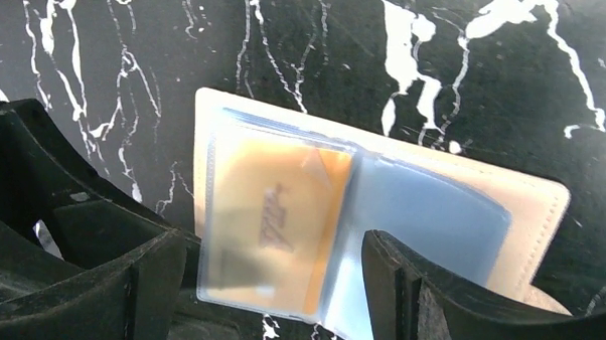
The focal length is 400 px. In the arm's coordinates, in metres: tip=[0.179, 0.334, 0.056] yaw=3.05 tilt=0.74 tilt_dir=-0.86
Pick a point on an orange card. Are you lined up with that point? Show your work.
Orange card: pixel (269, 224)
Going straight down, the gripper lands at: (310, 210)
Gap right in the picture ~ -0.018 m
Gap up in the picture ~ -0.010 m
Picture right, in the arm's axes = (cos(yaw), sin(yaw)) = (cos(3.05), sin(3.05)) = (-0.996, 0.091)
Picture up, in the arm's axes = (-sin(yaw), cos(yaw)) = (-0.091, -0.996)
Move = gap right * picture right + gap up * picture up = -0.018 * (-0.996, 0.091) + (-0.010) * (-0.091, -0.996) = (0.019, 0.008) m
New position = tip + move = (0.179, 0.334) + (0.019, 0.008) = (0.198, 0.342) m
Distance to move = sqrt(0.019**2 + 0.008**2) = 0.021 m
Lined up (within 0.02 m)? 0.021 >= 0.02, so no
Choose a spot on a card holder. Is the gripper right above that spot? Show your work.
Card holder: pixel (536, 199)
Going straight down, the gripper lands at: (310, 210)
Gap right in the picture ~ 0.081 m
Gap up in the picture ~ 0.021 m
Picture right, in the arm's axes = (cos(yaw), sin(yaw)) = (cos(3.05), sin(3.05)) = (-0.996, 0.091)
Picture up, in the arm's axes = (-sin(yaw), cos(yaw)) = (-0.091, -0.996)
Move = gap right * picture right + gap up * picture up = 0.081 * (-0.996, 0.091) + 0.021 * (-0.091, -0.996) = (-0.083, -0.014) m
New position = tip + move = (0.179, 0.334) + (-0.083, -0.014) = (0.096, 0.320) m
Distance to move = sqrt((-0.083)**2 + (-0.014)**2) = 0.084 m
Lined up (within 0.02 m)? 0.084 >= 0.02, so no
